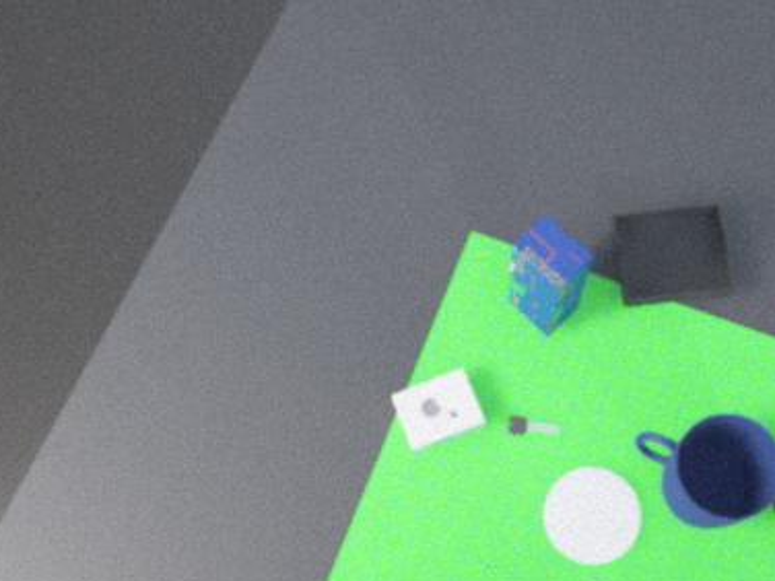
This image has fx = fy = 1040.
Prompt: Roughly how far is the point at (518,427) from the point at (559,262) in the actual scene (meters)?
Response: 0.19

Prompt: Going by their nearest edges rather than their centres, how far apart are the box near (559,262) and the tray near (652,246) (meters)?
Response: 0.05

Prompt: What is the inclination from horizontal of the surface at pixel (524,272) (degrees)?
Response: 89

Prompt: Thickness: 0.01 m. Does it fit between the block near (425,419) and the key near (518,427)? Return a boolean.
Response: True

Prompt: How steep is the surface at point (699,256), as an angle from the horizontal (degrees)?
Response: 0

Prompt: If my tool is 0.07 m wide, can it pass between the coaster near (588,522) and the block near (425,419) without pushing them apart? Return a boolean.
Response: True

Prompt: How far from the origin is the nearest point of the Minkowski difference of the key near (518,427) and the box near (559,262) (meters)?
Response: 0.09

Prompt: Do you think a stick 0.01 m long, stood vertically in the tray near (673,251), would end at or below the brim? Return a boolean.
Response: True

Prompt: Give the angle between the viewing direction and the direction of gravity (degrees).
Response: 21

